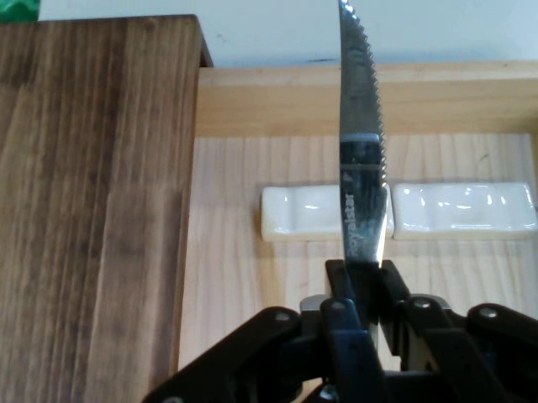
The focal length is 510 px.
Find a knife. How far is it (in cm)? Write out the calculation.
Position in the image: (363, 178)
Edges: (339, 164), (384, 162)
Span in the image = sqrt((384 - 339)^2 + (164 - 162)^2) = 45 px
Real span: about 1.5 cm
Depth = focal length * real span / span in the image = 510 * 1.5 / 45 = 17.0 cm
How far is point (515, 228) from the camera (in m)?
0.394
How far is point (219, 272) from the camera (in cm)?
41.9
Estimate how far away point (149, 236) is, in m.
0.318
